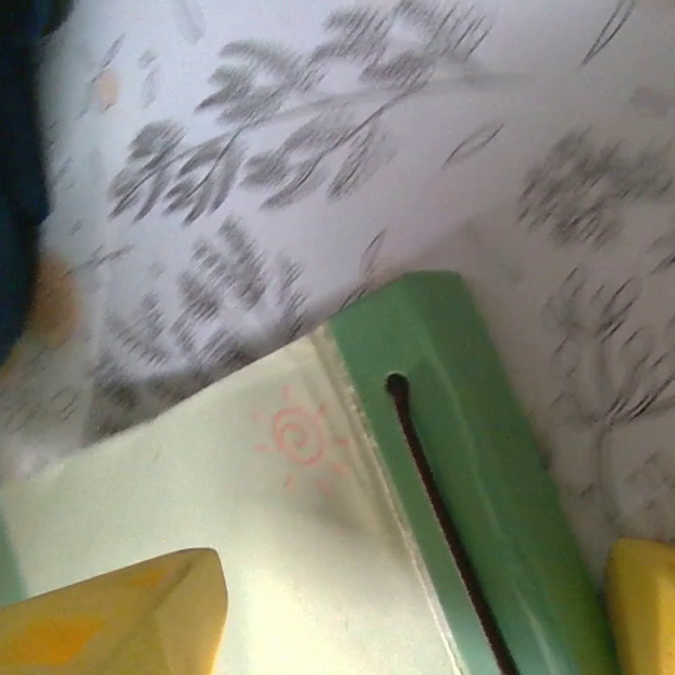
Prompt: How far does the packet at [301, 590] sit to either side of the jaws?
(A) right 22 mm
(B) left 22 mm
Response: B

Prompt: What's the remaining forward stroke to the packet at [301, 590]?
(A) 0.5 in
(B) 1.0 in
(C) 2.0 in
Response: A

